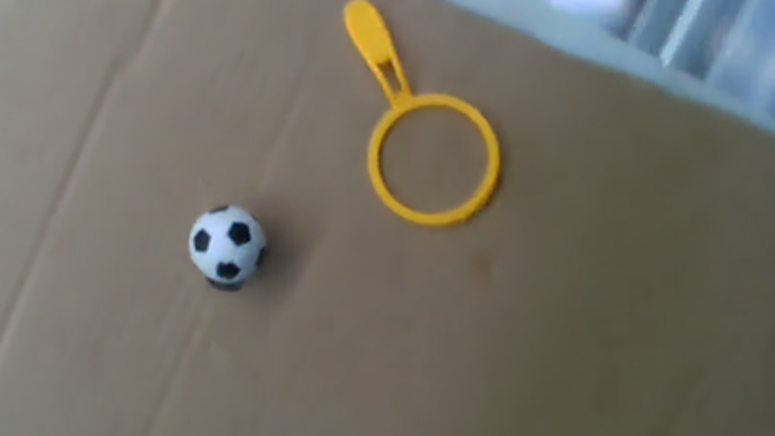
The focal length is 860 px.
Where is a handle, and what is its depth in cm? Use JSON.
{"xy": [364, 23], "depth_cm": 40.5}
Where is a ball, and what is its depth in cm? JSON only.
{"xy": [224, 236], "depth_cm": 38.0}
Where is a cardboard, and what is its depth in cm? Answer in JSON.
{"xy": [617, 348], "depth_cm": 40.0}
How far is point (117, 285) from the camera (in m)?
0.422
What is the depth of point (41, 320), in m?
0.426
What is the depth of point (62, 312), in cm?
42.5
